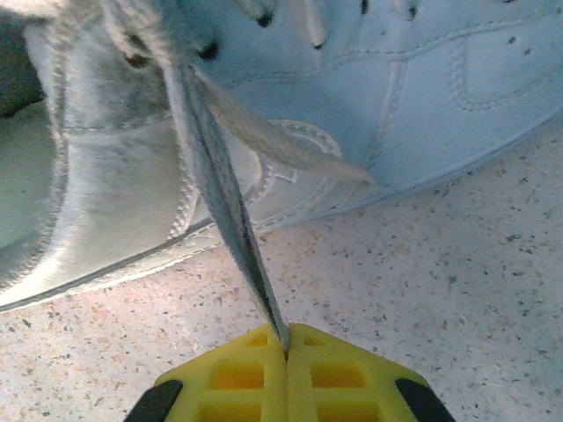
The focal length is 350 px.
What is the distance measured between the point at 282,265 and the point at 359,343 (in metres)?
0.05

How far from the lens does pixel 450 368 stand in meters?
0.16

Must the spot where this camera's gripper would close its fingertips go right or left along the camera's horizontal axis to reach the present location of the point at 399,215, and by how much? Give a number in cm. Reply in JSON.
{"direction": "right", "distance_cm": 5.1}

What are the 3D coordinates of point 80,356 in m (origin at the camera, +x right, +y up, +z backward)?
(-0.103, -0.072, -0.174)

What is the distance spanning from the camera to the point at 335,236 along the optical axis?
15.8 cm

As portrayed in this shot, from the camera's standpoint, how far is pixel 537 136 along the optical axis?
148mm

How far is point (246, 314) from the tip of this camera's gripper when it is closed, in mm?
75

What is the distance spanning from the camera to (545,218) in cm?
14.9

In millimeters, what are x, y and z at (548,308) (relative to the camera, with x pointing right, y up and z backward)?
(118, -42, -151)

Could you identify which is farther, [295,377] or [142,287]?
[142,287]

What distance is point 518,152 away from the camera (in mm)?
149

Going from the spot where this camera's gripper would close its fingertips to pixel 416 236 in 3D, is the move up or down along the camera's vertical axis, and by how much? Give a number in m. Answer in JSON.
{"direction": "up", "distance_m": 0.025}

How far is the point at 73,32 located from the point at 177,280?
0.441 ft

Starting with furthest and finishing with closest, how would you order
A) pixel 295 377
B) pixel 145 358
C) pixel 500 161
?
pixel 145 358
pixel 500 161
pixel 295 377

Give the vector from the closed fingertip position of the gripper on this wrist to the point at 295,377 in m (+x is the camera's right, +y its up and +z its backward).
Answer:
(0.001, 0.004, 0.029)

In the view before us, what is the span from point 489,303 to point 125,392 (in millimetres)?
181

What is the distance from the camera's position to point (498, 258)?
152mm

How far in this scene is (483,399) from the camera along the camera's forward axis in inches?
6.15

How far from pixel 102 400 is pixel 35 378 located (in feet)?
0.12

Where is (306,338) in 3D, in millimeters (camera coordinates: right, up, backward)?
(6, -30, -82)

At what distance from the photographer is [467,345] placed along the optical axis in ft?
0.51

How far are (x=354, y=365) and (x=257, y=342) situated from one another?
0.076 ft

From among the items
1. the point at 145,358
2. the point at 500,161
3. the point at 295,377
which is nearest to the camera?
the point at 295,377

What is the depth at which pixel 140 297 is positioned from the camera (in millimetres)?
169

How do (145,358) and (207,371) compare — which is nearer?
(207,371)

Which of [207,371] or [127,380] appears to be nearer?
[207,371]

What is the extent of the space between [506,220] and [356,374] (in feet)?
0.39
